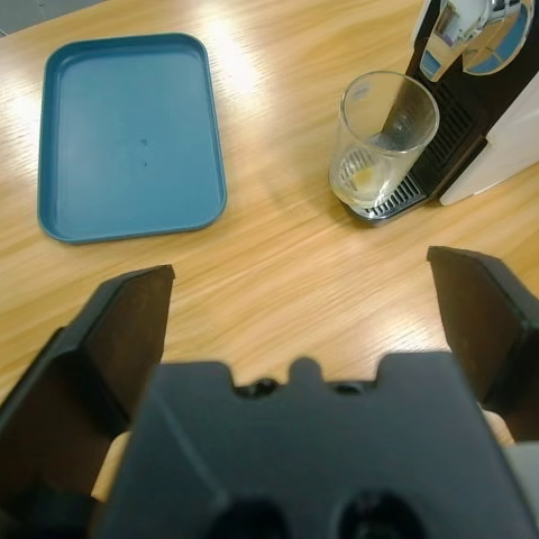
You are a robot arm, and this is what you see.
What does the blue tray at (133, 135) measure across?
17.0 cm wide.
Could you work out the distance between the coffee at (362, 179) and the chrome spout at (468, 27)?
Straight line: 11.0 cm.
I'd like the distance from the camera to the coffee at (362, 179).
Estimated at 26.5 cm.
